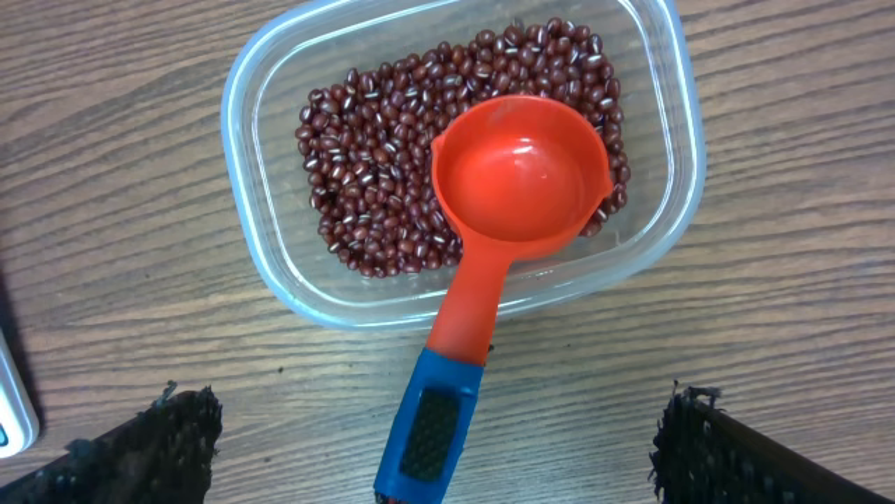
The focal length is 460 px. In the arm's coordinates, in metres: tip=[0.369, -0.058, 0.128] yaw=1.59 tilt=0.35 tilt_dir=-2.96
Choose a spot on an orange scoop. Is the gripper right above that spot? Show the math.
Orange scoop: pixel (520, 161)
Going straight down, the gripper lands at: (453, 345)
Gap right in the picture: about 0.024 m
Gap up in the picture: about 0.064 m
Picture right, in the arm's axes = (cos(yaw), sin(yaw)) = (cos(1.59), sin(1.59)) = (-0.019, 1.000)
Picture up, in the arm's axes = (-sin(yaw), cos(yaw)) = (-1.000, -0.019)
Move = gap right * picture right + gap up * picture up = 0.024 * (-0.019, 1.000) + 0.064 * (-1.000, -0.019) = (-0.064, 0.023) m
Goal = tip + move = (0.369, -0.058) + (-0.064, 0.023) = (0.305, -0.035) m
Length of the move = sqrt((-0.064)^2 + 0.023^2) = 0.068 m
Lined up (within 0.02 m)? 0.068 >= 0.02, so no
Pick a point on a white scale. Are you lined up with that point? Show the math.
White scale: pixel (23, 431)
Going straight down, the gripper lands at: (453, 345)
Gap right in the picture: about -0.233 m
Gap up in the picture: about -0.076 m
Picture right, in the arm's axes = (cos(yaw), sin(yaw)) = (cos(1.59), sin(1.59)) = (-0.019, 1.000)
Picture up, in the arm's axes = (-sin(yaw), cos(yaw)) = (-1.000, -0.019)
Move = gap right * picture right + gap up * picture up = -0.233 * (-0.019, 1.000) + (-0.076) * (-1.000, -0.019) = (0.080, -0.232) m
Goal = tip + move = (0.369, -0.058) + (0.080, -0.232) = (0.449, -0.290) m
Length of the move = sqrt(0.080^2 + (-0.232)^2) = 0.245 m
Lined up (within 0.02 m)? 0.245 >= 0.02, so no
